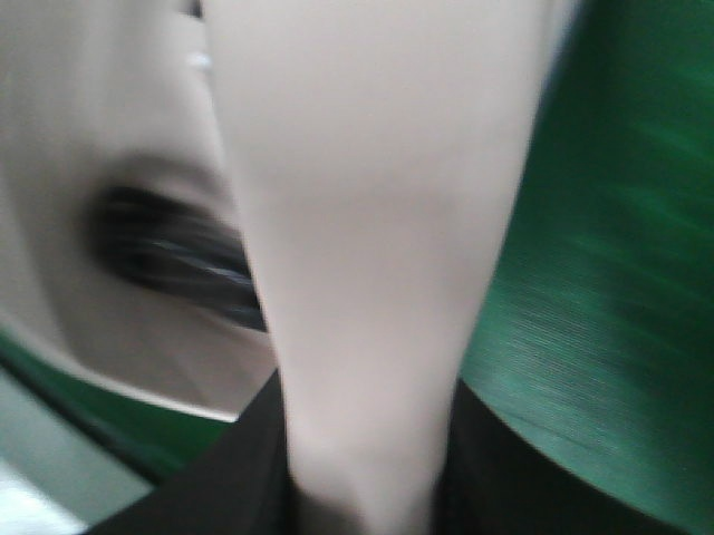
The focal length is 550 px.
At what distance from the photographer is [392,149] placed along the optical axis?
74 mm

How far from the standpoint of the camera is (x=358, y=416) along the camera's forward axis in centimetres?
8.2

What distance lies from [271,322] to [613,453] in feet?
0.60

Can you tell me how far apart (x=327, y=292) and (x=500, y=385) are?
156 millimetres

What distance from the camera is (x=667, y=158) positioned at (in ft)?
0.61

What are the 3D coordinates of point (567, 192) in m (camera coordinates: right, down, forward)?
(0.074, -0.020, 0.196)

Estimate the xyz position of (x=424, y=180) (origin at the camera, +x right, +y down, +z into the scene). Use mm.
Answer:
(9, -10, 76)

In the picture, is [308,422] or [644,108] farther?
[644,108]

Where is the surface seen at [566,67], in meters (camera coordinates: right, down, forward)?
(0.070, -0.062, 0.187)

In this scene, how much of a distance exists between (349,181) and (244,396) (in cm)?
14.1

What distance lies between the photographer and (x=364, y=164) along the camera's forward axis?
7.5cm

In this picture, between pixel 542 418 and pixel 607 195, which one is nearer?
pixel 607 195

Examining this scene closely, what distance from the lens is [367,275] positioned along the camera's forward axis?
0.256 feet

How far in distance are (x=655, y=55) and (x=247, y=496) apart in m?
0.18

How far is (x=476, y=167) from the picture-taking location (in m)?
0.08

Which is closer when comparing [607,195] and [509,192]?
[509,192]

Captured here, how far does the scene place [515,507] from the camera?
6.5 cm

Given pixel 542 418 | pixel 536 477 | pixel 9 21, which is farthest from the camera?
pixel 542 418

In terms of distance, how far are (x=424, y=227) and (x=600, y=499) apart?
0.04 m

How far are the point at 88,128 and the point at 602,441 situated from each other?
0.23 metres

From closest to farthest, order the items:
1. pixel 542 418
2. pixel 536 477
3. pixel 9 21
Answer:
1. pixel 536 477
2. pixel 9 21
3. pixel 542 418

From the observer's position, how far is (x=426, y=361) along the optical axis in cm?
8.1

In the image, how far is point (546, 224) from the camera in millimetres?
199
